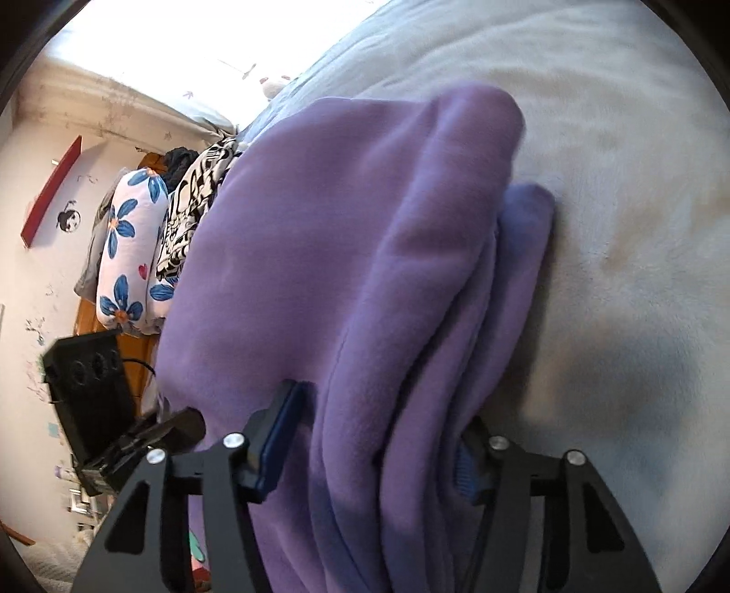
Query: Give me the range from the camera to the spot at x=559, y=380.
Result: Approximately 10.4 centimetres.
Query: Who is nearer to the camera, the spot at x=302, y=337 or the spot at x=443, y=235?
Result: The spot at x=443, y=235.
Query: What depth would a depth sensor at the camera report for the spot at x=394, y=516?
Result: Approximately 7.1 centimetres.
Query: Estimate how far from the lens the spot at x=393, y=386 is.
Result: Approximately 7.9 centimetres.
Query: Tell me which of the spot at x=257, y=328 and the spot at x=439, y=414 is more distant from the lens.
Result: The spot at x=257, y=328.
Query: What is the Euclidean distance between the spot at x=559, y=380 and the spot at x=257, y=328?
Result: Approximately 14.0 centimetres.
